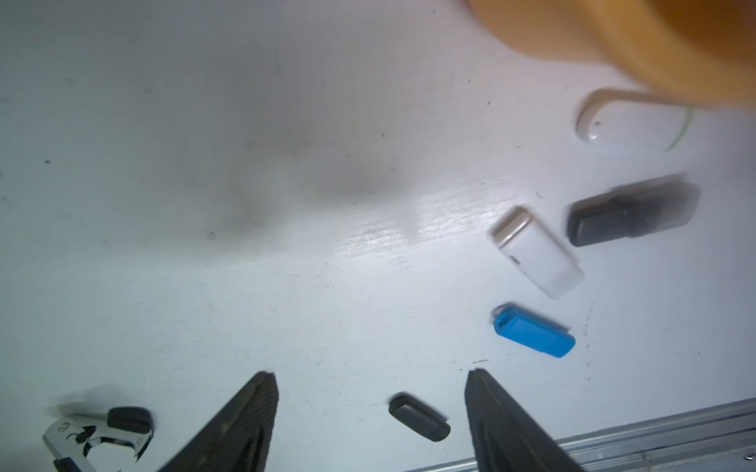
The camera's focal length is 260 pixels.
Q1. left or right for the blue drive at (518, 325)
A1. right

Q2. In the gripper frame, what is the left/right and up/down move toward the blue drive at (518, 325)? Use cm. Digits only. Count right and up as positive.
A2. [8.1, -2.4]

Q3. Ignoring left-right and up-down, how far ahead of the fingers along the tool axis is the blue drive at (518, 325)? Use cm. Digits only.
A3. 5.0

